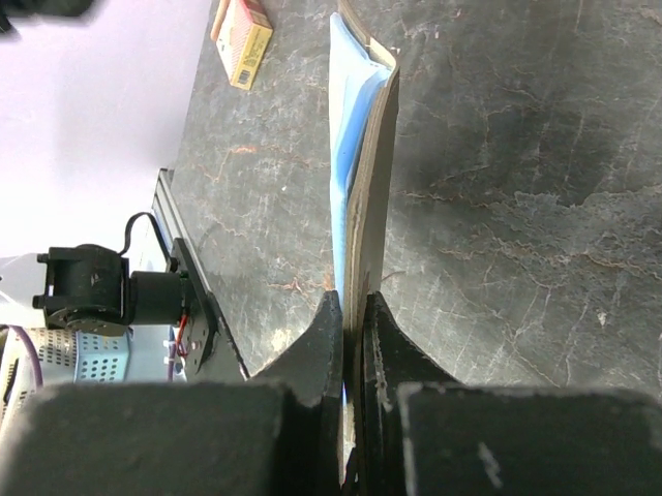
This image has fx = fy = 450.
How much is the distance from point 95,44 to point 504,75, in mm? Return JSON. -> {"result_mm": 636}
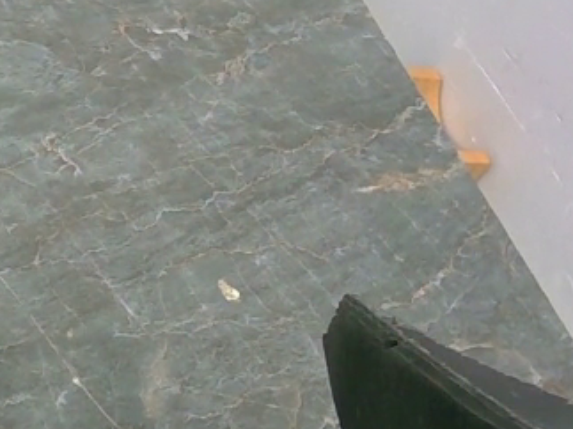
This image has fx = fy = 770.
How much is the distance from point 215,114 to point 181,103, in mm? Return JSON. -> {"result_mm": 16}
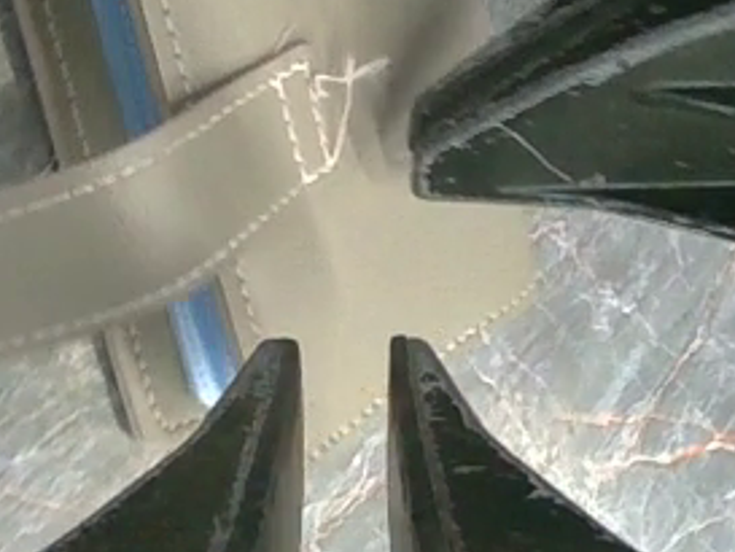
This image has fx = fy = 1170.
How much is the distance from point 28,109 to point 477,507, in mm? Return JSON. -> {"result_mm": 106}
